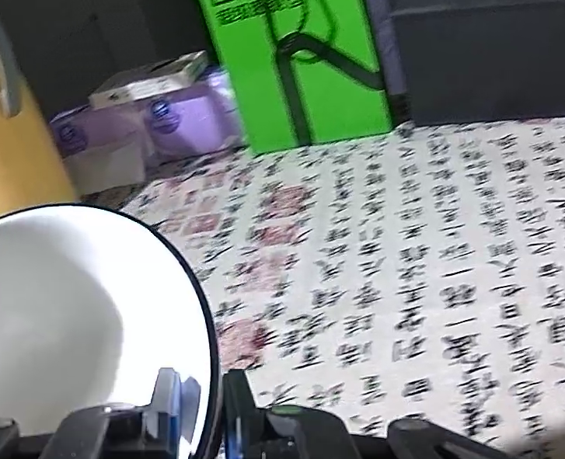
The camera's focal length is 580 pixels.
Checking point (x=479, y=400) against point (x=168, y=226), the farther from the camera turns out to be point (x=168, y=226).
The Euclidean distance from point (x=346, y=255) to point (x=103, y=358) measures 33.3 cm.
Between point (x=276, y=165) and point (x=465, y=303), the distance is 32.0 cm.
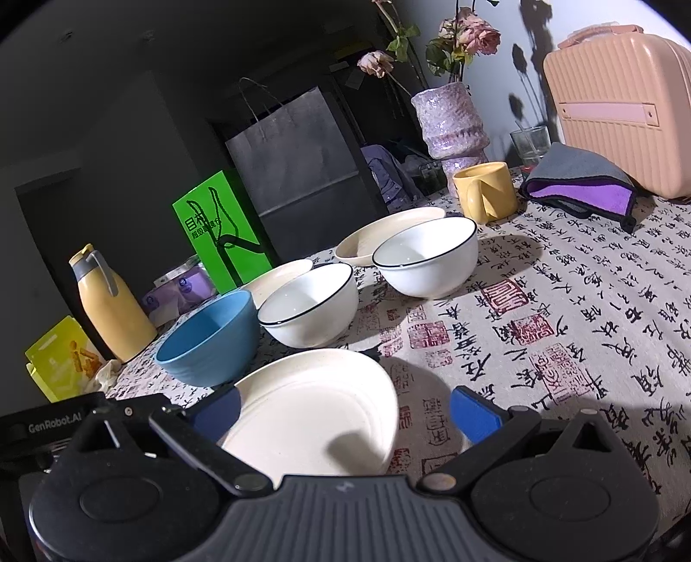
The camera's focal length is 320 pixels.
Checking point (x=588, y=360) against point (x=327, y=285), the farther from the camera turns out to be point (x=327, y=285).
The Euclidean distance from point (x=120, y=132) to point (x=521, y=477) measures 385.5 cm.
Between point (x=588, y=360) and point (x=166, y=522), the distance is 24.8 cm.
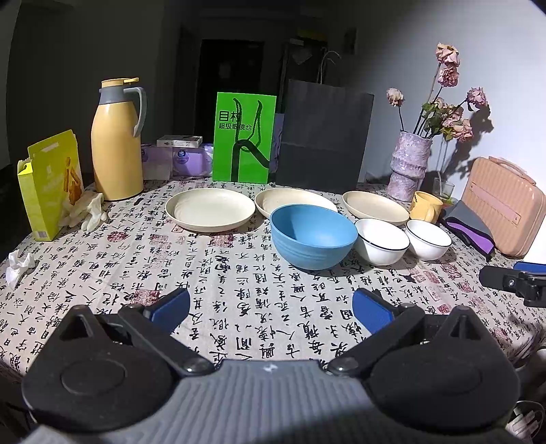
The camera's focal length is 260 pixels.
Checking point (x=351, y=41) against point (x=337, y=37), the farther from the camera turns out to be point (x=337, y=37).
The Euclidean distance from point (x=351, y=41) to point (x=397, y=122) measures 132.1 cm.
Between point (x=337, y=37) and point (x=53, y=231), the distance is 326.7 cm.
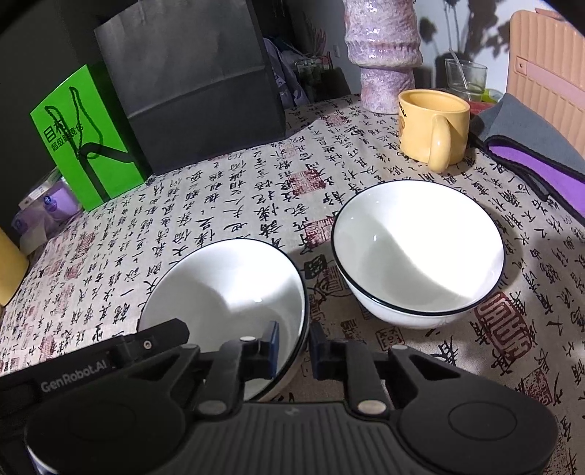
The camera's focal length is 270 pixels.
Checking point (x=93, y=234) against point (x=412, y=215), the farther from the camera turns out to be point (x=93, y=234).
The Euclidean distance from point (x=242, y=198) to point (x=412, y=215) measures 21.8 cm.
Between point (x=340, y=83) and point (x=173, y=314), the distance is 196.1 cm.
